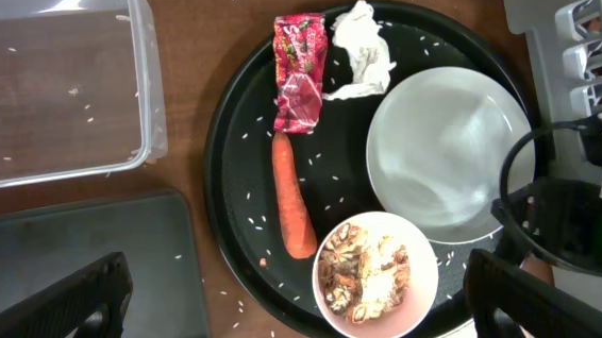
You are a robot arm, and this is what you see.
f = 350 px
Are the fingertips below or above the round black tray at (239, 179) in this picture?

below

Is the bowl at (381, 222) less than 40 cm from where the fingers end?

yep

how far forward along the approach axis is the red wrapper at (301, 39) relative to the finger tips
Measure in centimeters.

30.0 cm

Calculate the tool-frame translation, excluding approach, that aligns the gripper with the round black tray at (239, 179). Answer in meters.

left 0.063 m, then down 0.116 m

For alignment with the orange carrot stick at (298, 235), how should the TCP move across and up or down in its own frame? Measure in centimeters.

left 0.2 cm, then down 15.2 cm

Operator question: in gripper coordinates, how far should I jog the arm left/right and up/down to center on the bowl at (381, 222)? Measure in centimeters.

right 8.1 cm, then down 14.8 cm

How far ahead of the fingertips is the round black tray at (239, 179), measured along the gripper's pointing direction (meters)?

0.239 m

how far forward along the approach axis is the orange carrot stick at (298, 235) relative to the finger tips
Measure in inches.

7.6 in

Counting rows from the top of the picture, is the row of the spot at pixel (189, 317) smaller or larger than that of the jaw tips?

larger

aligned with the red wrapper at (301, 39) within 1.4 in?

yep

